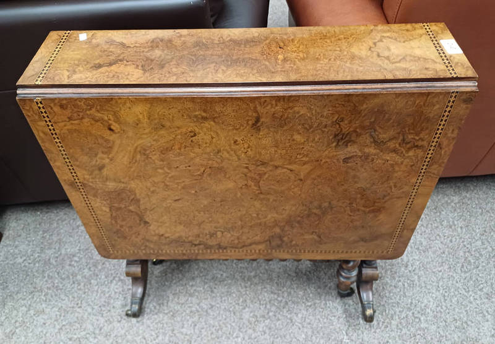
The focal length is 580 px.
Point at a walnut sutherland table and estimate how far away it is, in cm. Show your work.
Location: (250, 141)
Endpoints: (39, 141), (454, 138)
Apparent span = sqrt((454 - 39)**2 + (141 - 138)**2) = 415 px
Real span ~ 88.6 cm
Depth = focal length * real span / apparent span = 580 * 88.6 / 415 = 123.8 cm
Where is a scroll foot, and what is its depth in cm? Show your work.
Location: (367, 288)
Endpoints: (367, 260), (367, 322)
Apparent span = 322 - 260 = 62 px
Real span ~ 17.2 cm
Depth = focal length * real span / apparent span = 580 * 17.2 / 62 = 160.9 cm
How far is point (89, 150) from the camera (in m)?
1.244
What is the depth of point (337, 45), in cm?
122.7
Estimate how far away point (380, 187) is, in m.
1.309
